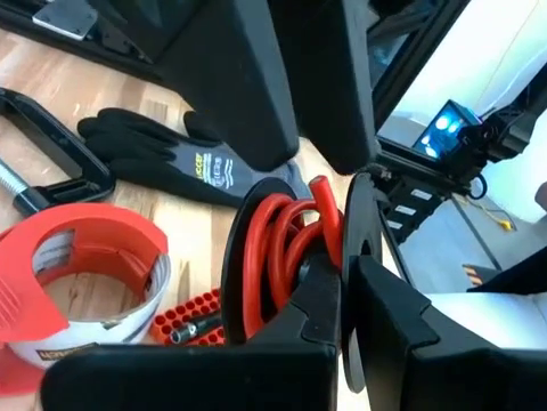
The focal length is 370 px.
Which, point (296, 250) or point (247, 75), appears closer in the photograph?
point (247, 75)

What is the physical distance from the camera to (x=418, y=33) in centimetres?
47.5

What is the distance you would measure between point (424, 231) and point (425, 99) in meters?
1.310

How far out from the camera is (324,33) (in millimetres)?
108

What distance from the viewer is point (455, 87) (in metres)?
2.759

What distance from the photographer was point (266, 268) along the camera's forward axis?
117 millimetres

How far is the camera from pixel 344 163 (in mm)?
105

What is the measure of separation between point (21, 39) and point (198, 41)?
1.538 feet

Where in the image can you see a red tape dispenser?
(62,284)

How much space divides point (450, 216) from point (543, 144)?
3.448 feet

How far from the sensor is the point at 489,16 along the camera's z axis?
2.440m

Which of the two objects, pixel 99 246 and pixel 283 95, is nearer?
pixel 283 95

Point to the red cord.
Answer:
(277, 257)

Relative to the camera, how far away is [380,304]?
71 mm

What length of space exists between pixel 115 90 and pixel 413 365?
1.525ft

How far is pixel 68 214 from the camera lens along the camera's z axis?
230 millimetres

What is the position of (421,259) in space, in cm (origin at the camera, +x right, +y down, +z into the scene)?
(78.6, 28.7, 189.6)

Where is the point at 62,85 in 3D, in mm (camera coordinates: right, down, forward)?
(-222, -127, 408)

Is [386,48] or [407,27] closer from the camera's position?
[407,27]
